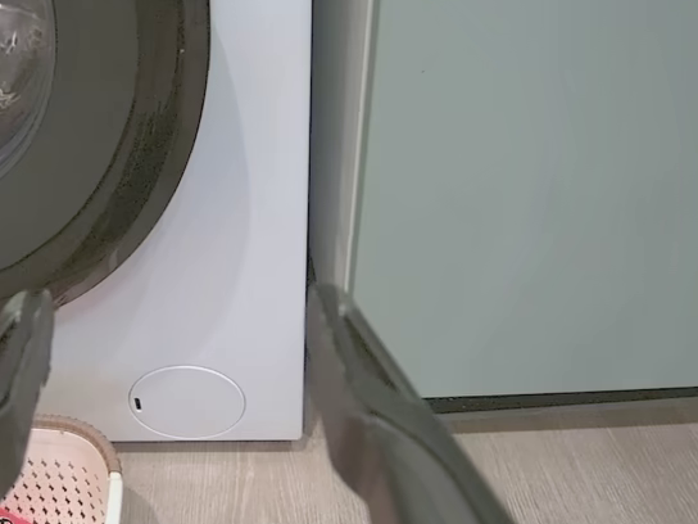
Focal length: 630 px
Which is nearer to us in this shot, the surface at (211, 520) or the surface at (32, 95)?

surface at (32, 95)

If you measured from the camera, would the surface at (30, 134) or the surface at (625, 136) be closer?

surface at (30, 134)

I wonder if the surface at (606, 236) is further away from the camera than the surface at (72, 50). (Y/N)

Y

